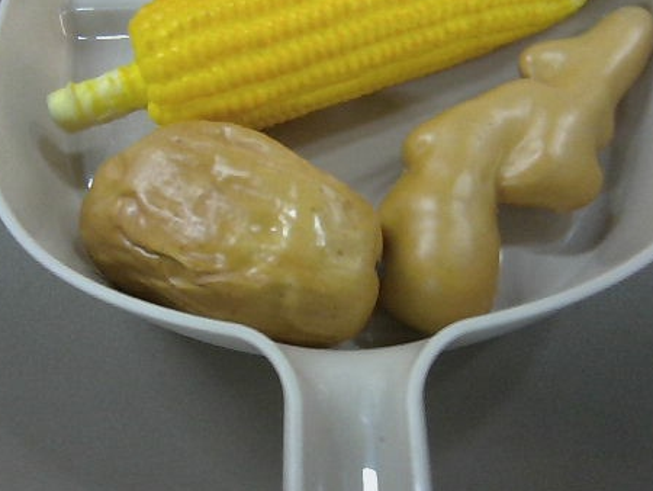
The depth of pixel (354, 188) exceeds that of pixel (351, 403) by 7.8 cm.
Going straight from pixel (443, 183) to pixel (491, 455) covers 9.1 cm.
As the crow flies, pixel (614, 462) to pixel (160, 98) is 18.5 cm.
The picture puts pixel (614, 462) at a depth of 22.0 cm.
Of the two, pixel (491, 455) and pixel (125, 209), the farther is pixel (491, 455).
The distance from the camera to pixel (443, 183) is 20.3 cm.
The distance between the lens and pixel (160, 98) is 20.7 cm.
